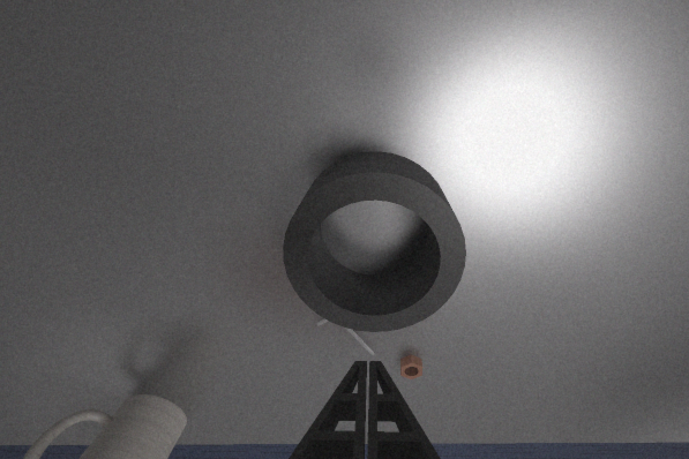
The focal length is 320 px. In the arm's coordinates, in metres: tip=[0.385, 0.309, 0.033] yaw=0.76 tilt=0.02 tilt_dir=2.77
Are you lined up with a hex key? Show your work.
Hex key: pixel (353, 333)
Where the gripper would land: (373, 234)
Error right in the picture ≈ -0.016 m
Error up in the picture ≈ -0.091 m
Picture right, in the arm's axes = (cos(yaw), sin(yaw)) = (cos(0.76), sin(0.76)) = (0.725, 0.689)
Picture up, in the arm's axes = (-sin(yaw), cos(yaw)) = (-0.689, 0.725)
Move = error right · picture right + error up · picture up = -0.016 · (0.725, 0.689) + (-0.091) · (-0.689, 0.725) = (0.051, -0.077) m
Goal = tip + move = (0.385, 0.309) + (0.051, -0.077) = (0.436, 0.232) m
Length of the move = √(0.051² + (-0.077)²) = 0.092 m
Lined up (within 0.02 m)? 0.092 ≥ 0.02, so no
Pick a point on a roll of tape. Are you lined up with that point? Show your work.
Roll of tape: pixel (371, 292)
Where the gripper would land: (373, 234)
Error right in the picture ≈ -0.001 m
Error up in the picture ≈ -0.033 m
Picture right, in the arm's axes = (cos(yaw), sin(yaw)) = (cos(0.76), sin(0.76)) = (0.725, 0.689)
Picture up, in the arm's axes = (-sin(yaw), cos(yaw)) = (-0.689, 0.725)
Move = error right · picture right + error up · picture up = -0.001 · (0.725, 0.689) + (-0.033) · (-0.689, 0.725) = (0.022, -0.025) m
Goal = tip + move = (0.385, 0.309) + (0.022, -0.025) = (0.407, 0.284) m
Length of the move = √(0.022² + (-0.025)²) = 0.033 m
Lined up (within 0.02 m)? 0.033 ≥ 0.02, so no
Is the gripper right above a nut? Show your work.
Nut: pixel (411, 371)
Where the gripper would land: (373, 234)
Error right in the picture ≈ 0.036 m
Error up in the picture ≈ -0.135 m
Picture right, in the arm's axes = (cos(yaw), sin(yaw)) = (cos(0.76), sin(0.76)) = (0.725, 0.689)
Picture up, in the arm's axes = (-sin(yaw), cos(yaw)) = (-0.689, 0.725)
Move = error right · picture right + error up · picture up = 0.036 · (0.725, 0.689) + (-0.135) · (-0.689, 0.725) = (0.119, -0.073) m
Goal = tip + move = (0.385, 0.309) + (0.119, -0.073) = (0.504, 0.236) m
Length of the move = √(0.119² + (-0.073)²) = 0.140 m
Lined up (within 0.02 m)? 0.140 ≥ 0.02, so no
